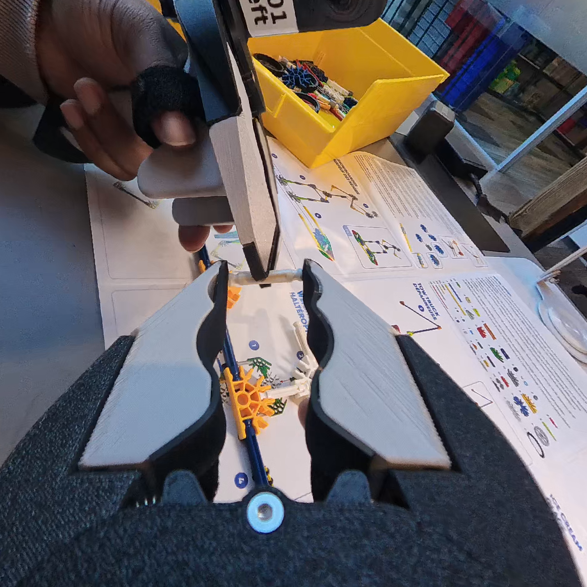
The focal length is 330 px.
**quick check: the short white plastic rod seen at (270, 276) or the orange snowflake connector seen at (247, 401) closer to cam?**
The short white plastic rod

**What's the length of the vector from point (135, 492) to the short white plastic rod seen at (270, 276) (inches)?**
4.0 in

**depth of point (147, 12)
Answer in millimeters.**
156 mm

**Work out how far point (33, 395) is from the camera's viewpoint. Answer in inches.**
5.3 in

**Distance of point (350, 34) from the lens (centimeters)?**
51.5 cm

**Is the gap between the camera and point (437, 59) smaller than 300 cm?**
No

